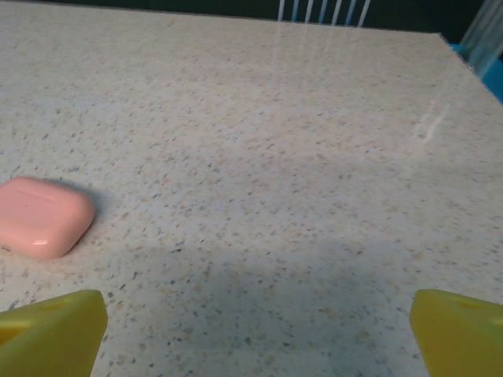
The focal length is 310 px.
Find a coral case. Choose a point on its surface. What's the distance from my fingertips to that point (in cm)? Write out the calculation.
Where the fingertips would meet: at (257, 305), depth ≈ 9.3 cm
Coral case: at (42, 216), depth ≈ 16.7 cm
Forward = object depth - fingertip depth = 16.7 - 9.3 = 7.4 cm
Right of the fingertips ≈ -11.7 cm
Down from the fingertips ≈ -2.1 cm
Straight-line distance = √(forward² + right² + down²) = √(7.4² + (-11.7)² + (-2.1)²) = 14.0 cm
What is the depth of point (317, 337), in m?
0.159
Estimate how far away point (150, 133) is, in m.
0.248
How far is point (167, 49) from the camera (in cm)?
33.8
